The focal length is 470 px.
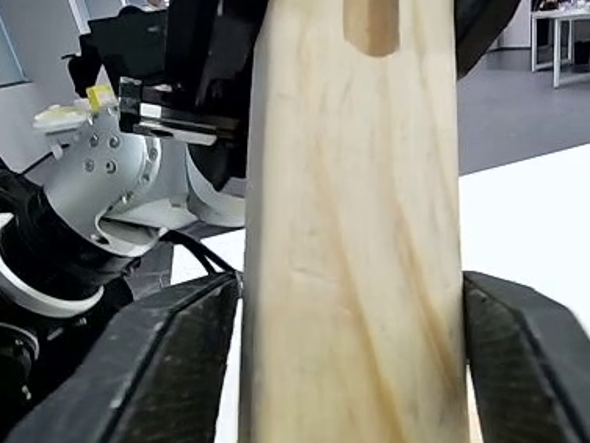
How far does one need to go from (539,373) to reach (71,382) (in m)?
0.06

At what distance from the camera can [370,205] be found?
0.08 metres

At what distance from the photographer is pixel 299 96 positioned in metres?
0.09

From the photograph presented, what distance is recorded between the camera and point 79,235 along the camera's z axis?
28.5cm

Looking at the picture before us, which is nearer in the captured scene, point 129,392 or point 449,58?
point 129,392

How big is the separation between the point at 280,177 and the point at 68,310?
265mm

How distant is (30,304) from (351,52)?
0.28 metres

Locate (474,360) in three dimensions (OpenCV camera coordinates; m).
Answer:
(0.033, 0.026, 0.083)

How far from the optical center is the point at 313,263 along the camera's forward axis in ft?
0.27

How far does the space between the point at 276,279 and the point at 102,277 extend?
0.819ft

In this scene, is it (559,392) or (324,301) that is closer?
(559,392)

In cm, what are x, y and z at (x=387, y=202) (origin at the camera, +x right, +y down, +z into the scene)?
(1.7, -0.3, 8.5)

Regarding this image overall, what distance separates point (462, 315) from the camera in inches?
3.36

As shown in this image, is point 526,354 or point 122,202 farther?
point 122,202

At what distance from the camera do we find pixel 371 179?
0.09m

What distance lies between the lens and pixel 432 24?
9.6 centimetres

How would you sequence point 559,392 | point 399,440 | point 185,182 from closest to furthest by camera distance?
point 559,392 → point 399,440 → point 185,182

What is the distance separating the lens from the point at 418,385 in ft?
0.26

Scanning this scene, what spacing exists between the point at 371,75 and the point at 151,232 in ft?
0.75

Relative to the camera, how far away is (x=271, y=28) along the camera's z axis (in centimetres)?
9.6

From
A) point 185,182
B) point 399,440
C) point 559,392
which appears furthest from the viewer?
point 185,182

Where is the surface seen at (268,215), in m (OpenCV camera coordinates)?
(-0.005, -0.001, 0.085)

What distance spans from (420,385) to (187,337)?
0.131 feet
